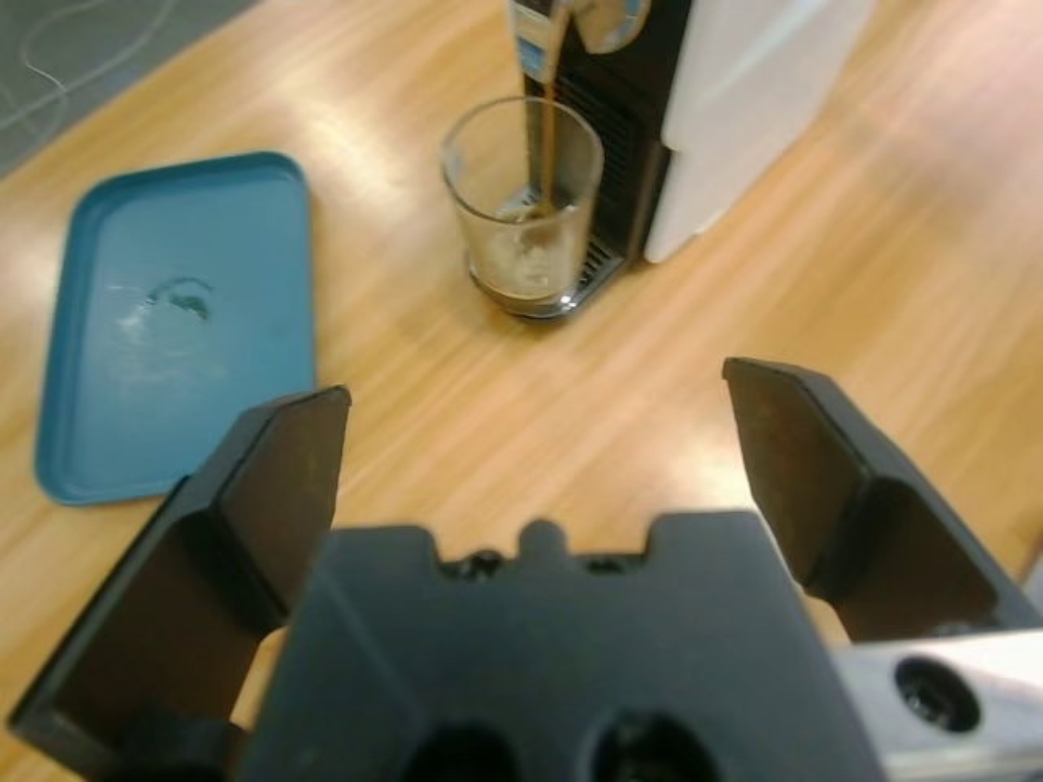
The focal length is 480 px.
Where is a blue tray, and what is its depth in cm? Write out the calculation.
Location: (183, 316)
Opposite edges: (53, 332), (312, 323)
Apparent span = sqrt((312 - 53)^2 + (332 - 323)^2) = 259 px
True span ≈ 16.9 cm
Depth = focal length * true span / apparent span = 480 * 16.9 / 259 = 31.3 cm
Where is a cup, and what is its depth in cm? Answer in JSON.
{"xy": [533, 251], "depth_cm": 23.9}
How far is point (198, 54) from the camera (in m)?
0.388
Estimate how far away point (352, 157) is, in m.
0.355
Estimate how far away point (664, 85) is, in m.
0.193
